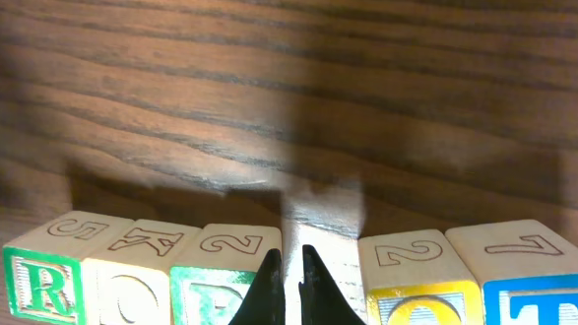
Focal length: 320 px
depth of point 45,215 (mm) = 135
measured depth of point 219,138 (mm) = 116
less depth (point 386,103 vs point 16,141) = point 386,103
